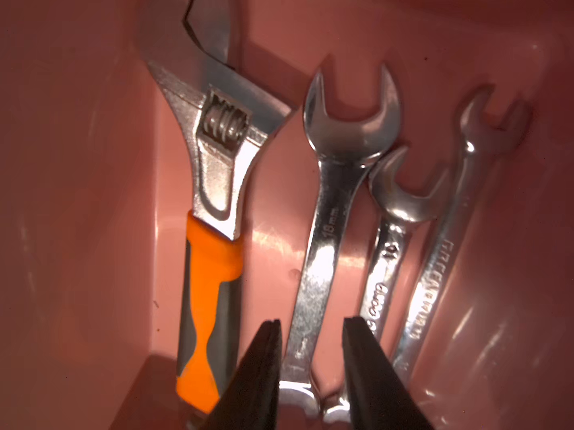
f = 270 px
[request] Sideways and up-down adjustment to point the claw at the open-end wrench at <348, 145>? (in cm) Roughly is fine.
[reply] 1 to the right, then 6 up
[request] Is the orange handle to the gripper's left or to its right?
[reply] left
